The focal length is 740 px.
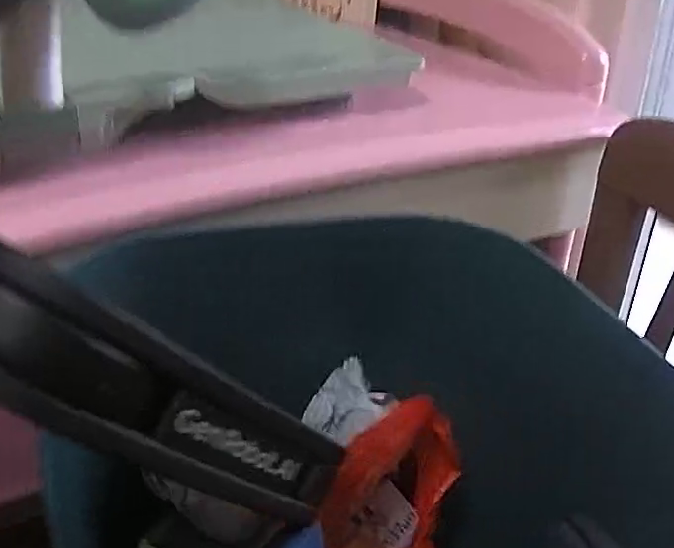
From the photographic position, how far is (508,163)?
1.629 feet

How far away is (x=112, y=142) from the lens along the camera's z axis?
38.4 centimetres

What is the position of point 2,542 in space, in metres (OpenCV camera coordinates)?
(-0.434, 0.319, 0.815)

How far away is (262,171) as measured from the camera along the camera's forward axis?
39.3 cm

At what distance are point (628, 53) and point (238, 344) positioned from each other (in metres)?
0.56

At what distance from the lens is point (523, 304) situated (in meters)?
0.33

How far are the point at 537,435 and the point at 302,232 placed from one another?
142mm

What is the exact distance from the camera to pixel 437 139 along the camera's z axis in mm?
461

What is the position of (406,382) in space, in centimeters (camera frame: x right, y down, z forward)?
(3.5, 5.4, 36.6)

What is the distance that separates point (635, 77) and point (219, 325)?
561mm

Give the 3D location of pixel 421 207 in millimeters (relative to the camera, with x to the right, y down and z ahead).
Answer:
(53, -43, 472)

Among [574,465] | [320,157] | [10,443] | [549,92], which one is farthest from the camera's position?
[10,443]

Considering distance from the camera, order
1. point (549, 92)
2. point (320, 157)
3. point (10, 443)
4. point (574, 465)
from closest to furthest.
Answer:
point (574, 465)
point (320, 157)
point (549, 92)
point (10, 443)

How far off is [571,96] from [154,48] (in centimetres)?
35.4

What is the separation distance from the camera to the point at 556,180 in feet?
1.73

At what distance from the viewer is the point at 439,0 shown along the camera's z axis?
0.72 m

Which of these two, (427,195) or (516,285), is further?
(427,195)

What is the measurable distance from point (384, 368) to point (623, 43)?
0.50 metres

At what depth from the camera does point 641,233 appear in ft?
1.68

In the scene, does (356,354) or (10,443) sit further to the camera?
(10,443)

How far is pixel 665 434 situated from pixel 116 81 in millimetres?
314

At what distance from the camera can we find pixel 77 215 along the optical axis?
1.123ft

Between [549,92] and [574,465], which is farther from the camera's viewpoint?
[549,92]
